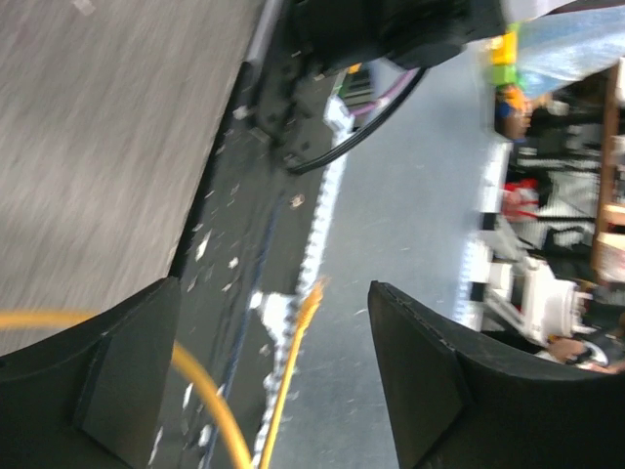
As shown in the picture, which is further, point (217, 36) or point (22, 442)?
point (217, 36)

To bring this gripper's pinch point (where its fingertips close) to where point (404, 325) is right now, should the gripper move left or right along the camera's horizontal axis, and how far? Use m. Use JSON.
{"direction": "right", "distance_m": 0.038}

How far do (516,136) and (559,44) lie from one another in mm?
156

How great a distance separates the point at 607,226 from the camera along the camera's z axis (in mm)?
2520

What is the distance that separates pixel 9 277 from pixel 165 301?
0.10 m

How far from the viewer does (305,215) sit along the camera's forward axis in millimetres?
340

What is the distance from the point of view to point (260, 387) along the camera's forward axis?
307 millimetres

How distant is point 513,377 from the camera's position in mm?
63

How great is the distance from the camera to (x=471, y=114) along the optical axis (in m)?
0.64

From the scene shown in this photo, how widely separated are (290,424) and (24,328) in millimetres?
220

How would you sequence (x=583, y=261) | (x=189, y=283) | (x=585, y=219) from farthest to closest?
1. (x=585, y=219)
2. (x=583, y=261)
3. (x=189, y=283)

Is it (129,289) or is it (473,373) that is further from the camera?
(129,289)

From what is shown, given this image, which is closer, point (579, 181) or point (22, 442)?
point (22, 442)

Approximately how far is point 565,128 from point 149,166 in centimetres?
372.4

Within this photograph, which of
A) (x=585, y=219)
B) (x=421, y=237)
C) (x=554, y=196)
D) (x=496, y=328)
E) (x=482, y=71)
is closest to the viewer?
(x=421, y=237)

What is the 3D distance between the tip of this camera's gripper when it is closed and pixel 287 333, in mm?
189

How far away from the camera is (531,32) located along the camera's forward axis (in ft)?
2.39

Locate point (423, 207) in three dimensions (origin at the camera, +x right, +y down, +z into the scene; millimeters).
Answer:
(132, -32, 518)

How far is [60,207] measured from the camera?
0.19 meters

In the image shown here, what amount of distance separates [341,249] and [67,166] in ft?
0.79

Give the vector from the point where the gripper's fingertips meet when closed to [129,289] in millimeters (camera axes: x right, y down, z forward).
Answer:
(-86, 12, 76)

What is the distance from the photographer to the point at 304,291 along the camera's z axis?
343mm

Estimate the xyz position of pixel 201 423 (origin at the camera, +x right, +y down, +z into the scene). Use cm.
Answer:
(-7.2, 12.3, 26.7)

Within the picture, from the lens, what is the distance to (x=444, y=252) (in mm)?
580

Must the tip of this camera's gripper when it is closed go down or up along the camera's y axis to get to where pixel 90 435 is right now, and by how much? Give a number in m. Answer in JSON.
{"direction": "down", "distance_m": 0.020}

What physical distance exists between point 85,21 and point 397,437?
22.6 centimetres

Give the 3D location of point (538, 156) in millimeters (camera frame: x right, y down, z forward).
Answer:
(1795, -619, 3494)
